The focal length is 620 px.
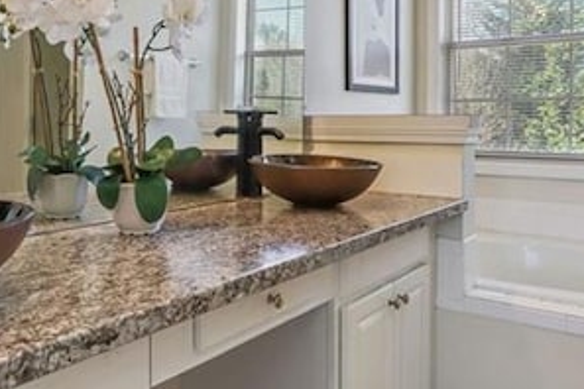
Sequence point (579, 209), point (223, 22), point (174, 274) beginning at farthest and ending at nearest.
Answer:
point (579, 209) → point (223, 22) → point (174, 274)

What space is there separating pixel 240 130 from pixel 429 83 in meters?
1.74

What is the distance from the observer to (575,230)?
3173mm

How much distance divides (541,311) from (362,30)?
1.51 metres

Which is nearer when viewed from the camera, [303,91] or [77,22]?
[77,22]

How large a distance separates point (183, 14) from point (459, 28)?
7.63 feet

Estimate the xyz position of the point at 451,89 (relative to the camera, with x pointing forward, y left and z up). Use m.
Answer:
(3.55, -0.90, 0.61)

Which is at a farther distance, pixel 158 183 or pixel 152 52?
pixel 152 52

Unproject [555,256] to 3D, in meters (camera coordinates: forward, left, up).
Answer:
(3.12, -1.24, -0.28)

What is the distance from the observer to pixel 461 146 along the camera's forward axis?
2.26 meters

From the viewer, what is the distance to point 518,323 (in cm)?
221

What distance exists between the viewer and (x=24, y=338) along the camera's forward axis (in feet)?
2.56

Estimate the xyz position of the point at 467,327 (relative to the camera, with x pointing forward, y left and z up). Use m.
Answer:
(2.31, -0.61, -0.45)

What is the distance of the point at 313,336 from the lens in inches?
64.8

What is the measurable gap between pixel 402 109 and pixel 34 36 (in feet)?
8.04

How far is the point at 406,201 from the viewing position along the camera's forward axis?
220 centimetres

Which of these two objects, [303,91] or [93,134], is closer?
[93,134]

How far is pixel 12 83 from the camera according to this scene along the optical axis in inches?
52.6

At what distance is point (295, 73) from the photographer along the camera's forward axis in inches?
97.3

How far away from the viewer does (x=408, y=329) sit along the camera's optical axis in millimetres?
2083

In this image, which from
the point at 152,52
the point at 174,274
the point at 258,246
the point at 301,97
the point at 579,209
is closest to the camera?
the point at 174,274

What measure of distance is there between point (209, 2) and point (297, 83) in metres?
0.62

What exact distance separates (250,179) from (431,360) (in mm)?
923
